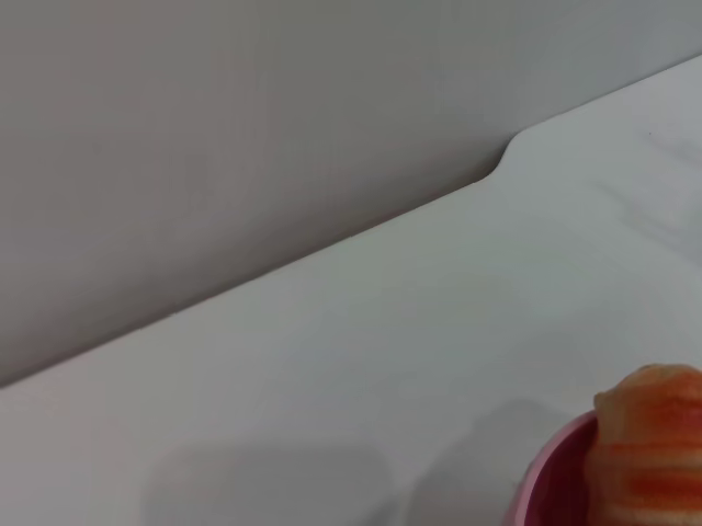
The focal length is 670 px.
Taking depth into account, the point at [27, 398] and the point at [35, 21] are 17.8 cm apart.
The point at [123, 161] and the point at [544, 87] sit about 28.9 cm from each other.
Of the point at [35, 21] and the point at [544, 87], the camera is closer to the point at [35, 21].
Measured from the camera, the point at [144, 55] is 27.1 cm away.
